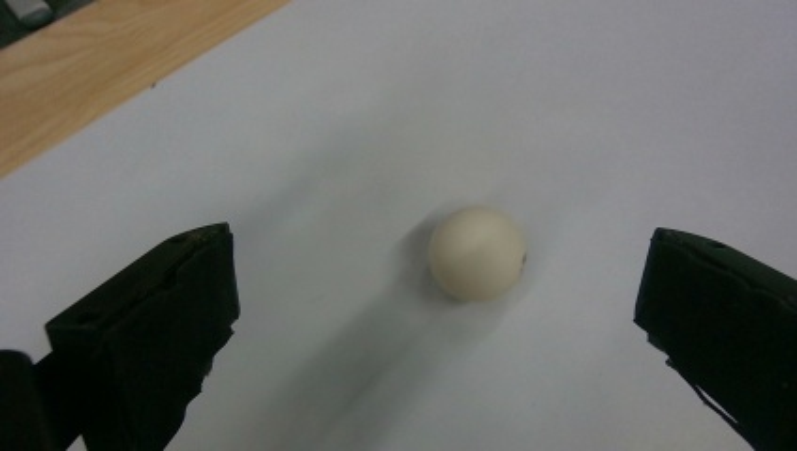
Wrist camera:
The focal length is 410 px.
The width across the white ball works out to 0.04 m.
When the wooden strip and the white ball are compared by distance to the camera, the closer is the white ball.
The distance separating the wooden strip @ x=98, y=57 and the white ball @ x=476, y=247 is roughly 0.25 m.
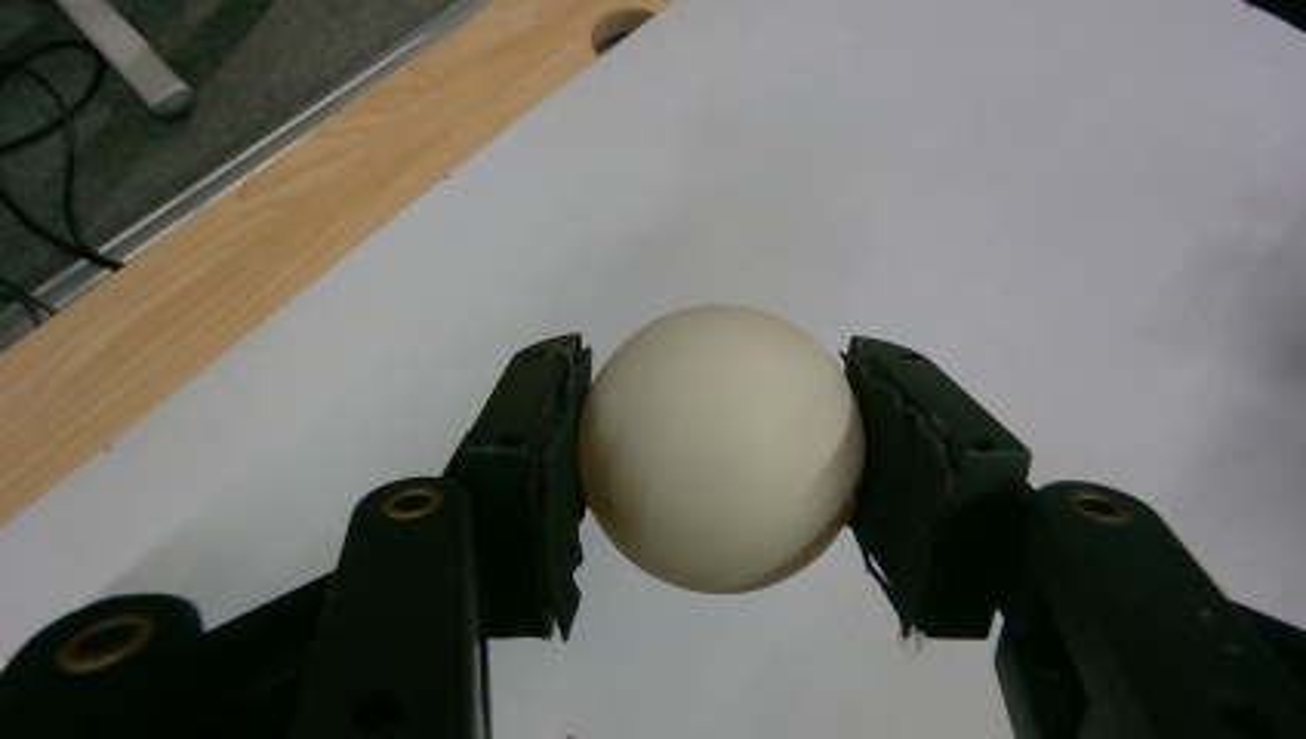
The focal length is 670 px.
The width across the ball works out to 0.04 m.
When the ball and the wooden strip are compared by distance to the camera, the closer is the ball.
The distance separating the ball @ x=719, y=454 and the wooden strip @ x=133, y=340 is roughly 0.37 m.
